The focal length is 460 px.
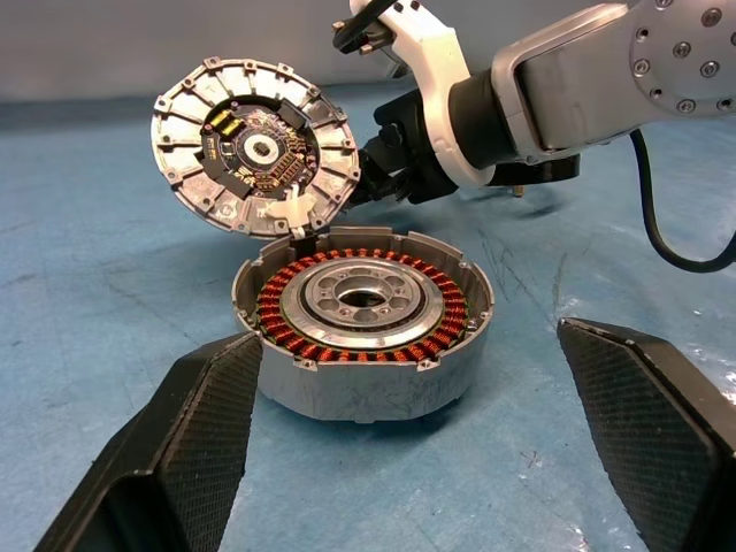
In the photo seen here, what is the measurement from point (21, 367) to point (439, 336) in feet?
0.51

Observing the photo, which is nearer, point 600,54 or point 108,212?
point 600,54

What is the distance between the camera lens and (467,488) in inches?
5.59

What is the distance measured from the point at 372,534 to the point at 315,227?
12.0cm

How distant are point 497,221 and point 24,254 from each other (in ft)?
0.89

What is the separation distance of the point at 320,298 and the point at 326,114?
98 mm

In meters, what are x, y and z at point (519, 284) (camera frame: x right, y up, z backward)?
(0.079, -0.003, -0.240)

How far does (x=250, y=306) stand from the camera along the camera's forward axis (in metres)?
0.17

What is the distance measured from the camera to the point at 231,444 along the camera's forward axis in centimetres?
8.5

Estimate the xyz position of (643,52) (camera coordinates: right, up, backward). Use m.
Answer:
(0.101, 0.084, -0.165)

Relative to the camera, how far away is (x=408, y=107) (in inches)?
9.48

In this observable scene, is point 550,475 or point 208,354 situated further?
point 550,475

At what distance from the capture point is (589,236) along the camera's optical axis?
0.973ft

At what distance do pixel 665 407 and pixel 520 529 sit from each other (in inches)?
3.29

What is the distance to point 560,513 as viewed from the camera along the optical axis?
137mm

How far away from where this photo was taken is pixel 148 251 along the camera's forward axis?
9.49 inches

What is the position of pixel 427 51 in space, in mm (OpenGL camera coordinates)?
(28, 110, -217)

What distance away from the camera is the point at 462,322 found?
0.552 feet

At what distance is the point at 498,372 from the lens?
0.612 ft

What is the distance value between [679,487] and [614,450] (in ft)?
0.06

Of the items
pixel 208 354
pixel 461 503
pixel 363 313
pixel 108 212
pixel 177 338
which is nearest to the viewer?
pixel 208 354

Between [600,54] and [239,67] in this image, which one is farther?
[239,67]

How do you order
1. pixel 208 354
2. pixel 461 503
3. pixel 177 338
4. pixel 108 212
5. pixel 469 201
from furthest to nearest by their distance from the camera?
pixel 469 201 > pixel 108 212 > pixel 177 338 > pixel 461 503 > pixel 208 354
